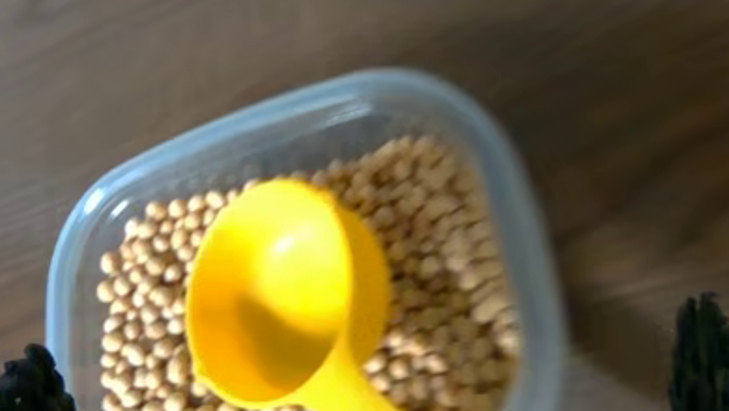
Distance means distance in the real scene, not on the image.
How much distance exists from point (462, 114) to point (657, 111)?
3.67 inches

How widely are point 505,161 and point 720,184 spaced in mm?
93

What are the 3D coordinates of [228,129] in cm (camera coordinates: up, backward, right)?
(2.4, -18.8, -4.2)

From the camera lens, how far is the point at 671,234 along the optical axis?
203 millimetres

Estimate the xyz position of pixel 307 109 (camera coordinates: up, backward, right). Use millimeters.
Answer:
(29, -179, -17)

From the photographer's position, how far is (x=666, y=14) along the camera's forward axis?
0.218 m

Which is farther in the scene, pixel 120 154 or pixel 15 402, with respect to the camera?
pixel 120 154

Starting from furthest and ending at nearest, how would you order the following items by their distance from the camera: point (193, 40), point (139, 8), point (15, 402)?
point (139, 8) → point (193, 40) → point (15, 402)

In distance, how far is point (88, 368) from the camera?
201 millimetres

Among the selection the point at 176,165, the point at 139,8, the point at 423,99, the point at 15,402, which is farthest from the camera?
the point at 139,8

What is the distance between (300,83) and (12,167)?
18.8 cm

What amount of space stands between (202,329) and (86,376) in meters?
0.047

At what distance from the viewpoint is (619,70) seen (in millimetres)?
220

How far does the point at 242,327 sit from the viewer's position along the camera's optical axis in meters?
0.195

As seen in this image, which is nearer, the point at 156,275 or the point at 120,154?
the point at 156,275

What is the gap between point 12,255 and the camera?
12.72 inches

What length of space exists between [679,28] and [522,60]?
5.5cm

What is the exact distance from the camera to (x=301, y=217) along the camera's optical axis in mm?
183

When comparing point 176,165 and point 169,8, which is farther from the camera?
point 169,8

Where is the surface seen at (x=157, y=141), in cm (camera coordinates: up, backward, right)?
(3.3, -30.0, -10.4)

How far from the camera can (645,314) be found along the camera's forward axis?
0.659ft

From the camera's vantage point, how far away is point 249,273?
0.652ft

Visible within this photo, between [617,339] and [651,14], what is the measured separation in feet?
0.384
